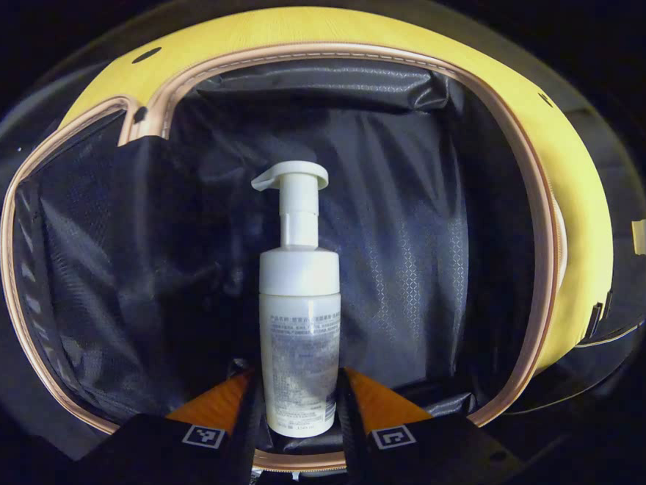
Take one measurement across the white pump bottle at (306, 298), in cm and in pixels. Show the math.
True size: about 4.0 cm
Endpoints: (259, 301), (340, 297)
Size in the image = sqrt((340 - 259)^2 + (301 - 297)^2) = 81 px
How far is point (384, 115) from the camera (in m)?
0.149
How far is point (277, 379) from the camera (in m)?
0.110
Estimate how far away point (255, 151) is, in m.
0.143
